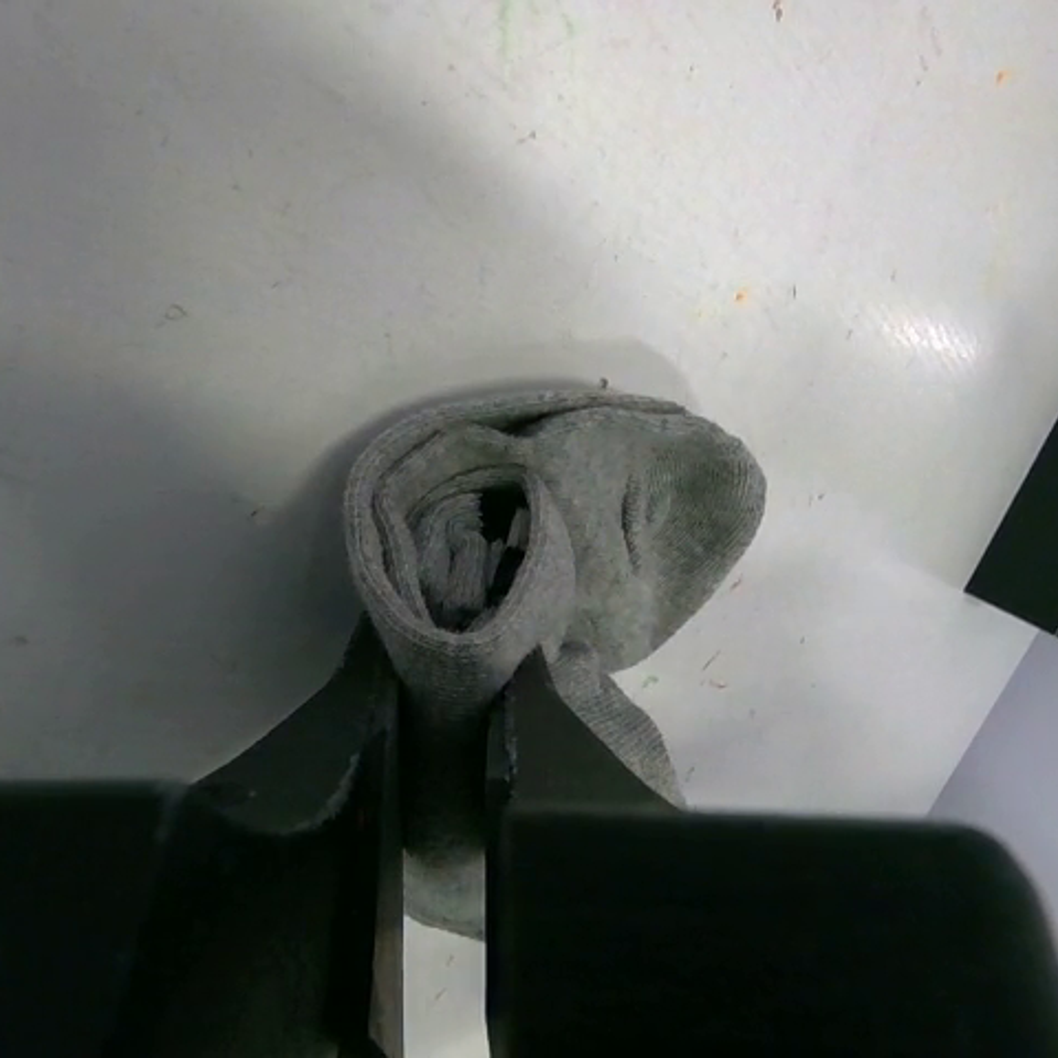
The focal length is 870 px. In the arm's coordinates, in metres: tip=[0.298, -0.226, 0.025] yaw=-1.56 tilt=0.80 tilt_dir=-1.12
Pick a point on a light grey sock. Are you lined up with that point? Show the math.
Light grey sock: pixel (629, 501)
Spot straight below the gripper: (404, 594)
Offset right in the image ≈ 0.042 m
Offset up in the image ≈ 0.011 m
Image right, in the arm's axes = (cos(yaw), sin(yaw)) = (cos(-1.56), sin(-1.56)) = (0.011, -1.000)
Image up, in the arm's axes = (-sin(yaw), cos(yaw)) = (1.000, 0.011)
Move = offset right * image right + offset up * image up = 0.042 * (0.011, -1.000) + 0.011 * (1.000, 0.011) = (0.011, -0.042) m
Goal = tip + move = (0.298, -0.226) + (0.011, -0.042) = (0.309, -0.268) m
Distance to move = sqrt(0.011^2 + (-0.042)^2) = 0.043 m
Lined up (within 0.02 m)? 0.043 >= 0.02, so no
